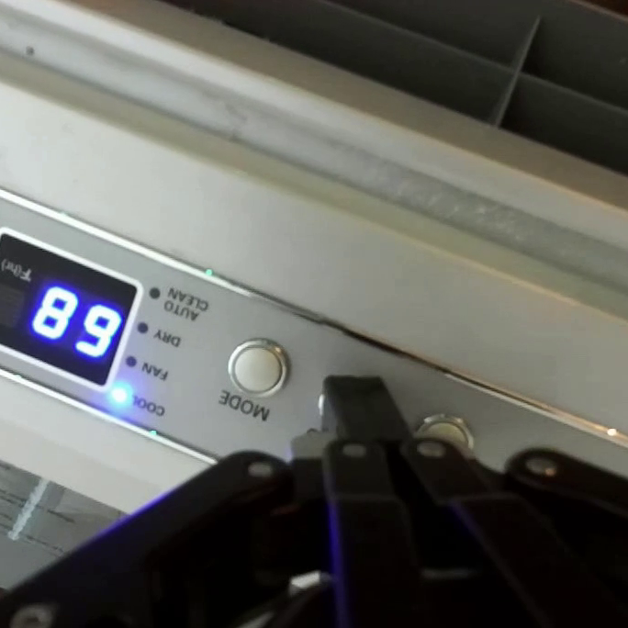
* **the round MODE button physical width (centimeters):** 1.5
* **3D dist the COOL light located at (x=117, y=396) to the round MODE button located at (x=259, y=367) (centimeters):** 4.0
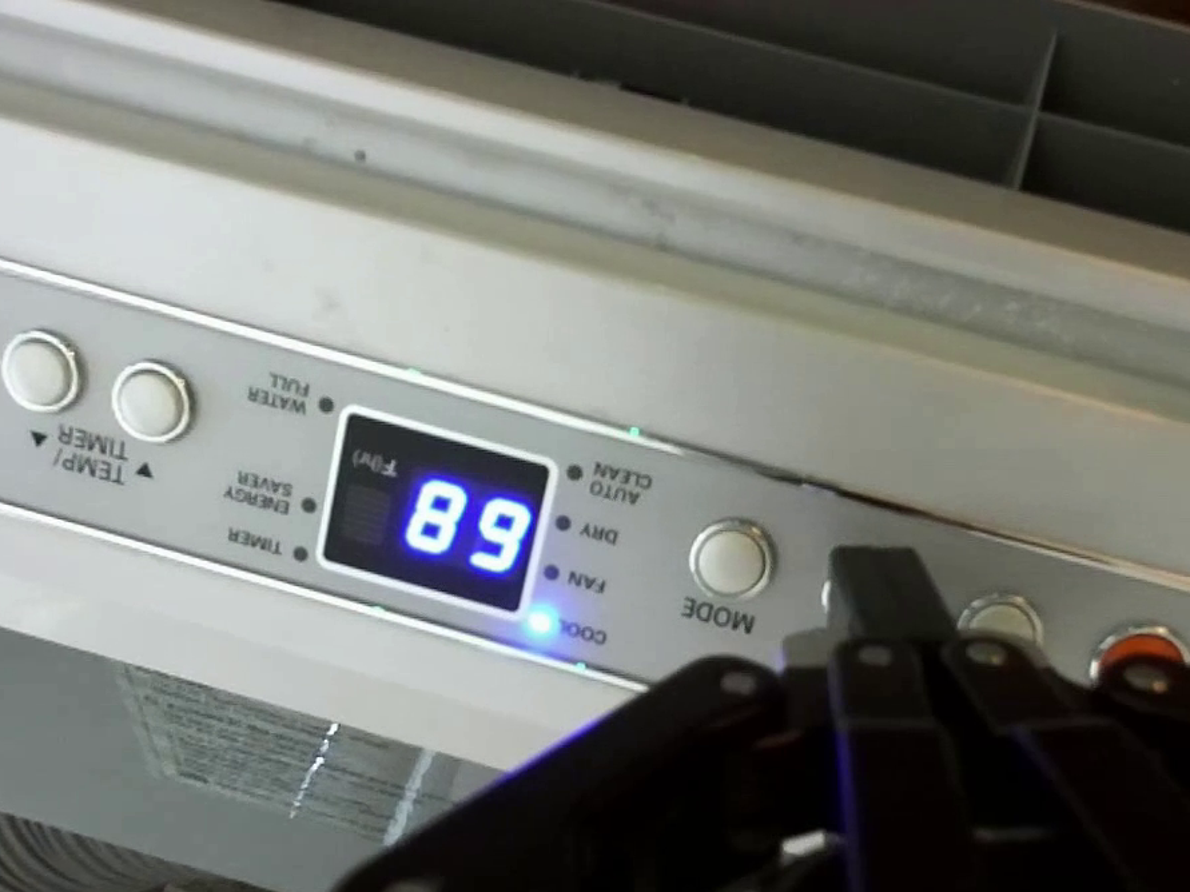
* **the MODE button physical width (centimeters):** 1.5
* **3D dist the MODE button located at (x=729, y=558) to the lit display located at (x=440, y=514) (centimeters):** 5.6
